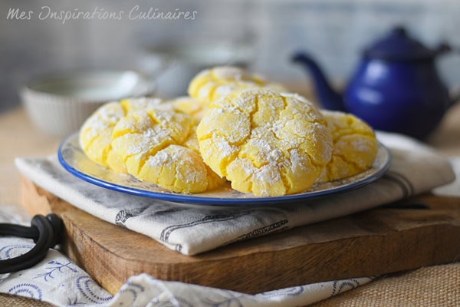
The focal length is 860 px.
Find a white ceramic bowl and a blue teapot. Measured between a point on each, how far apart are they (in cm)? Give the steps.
White ceramic bowl: pixel (77, 96), depth ≈ 79.1 cm
Blue teapot: pixel (390, 87), depth ≈ 74.8 cm
Offset across the image ≈ 28.0 cm
Depth offset = 79.1 − 74.8 = 4.3 cm
Distance = √(offset across the image² + depth offset²) = √(28.0² + 4.3²) = 28.3 cm
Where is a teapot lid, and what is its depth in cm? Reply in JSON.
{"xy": [399, 47], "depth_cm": 74.4}
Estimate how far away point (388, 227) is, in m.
0.54
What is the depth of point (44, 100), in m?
0.73
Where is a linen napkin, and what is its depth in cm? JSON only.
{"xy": [245, 219], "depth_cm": 51.9}
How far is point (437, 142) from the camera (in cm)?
78.9
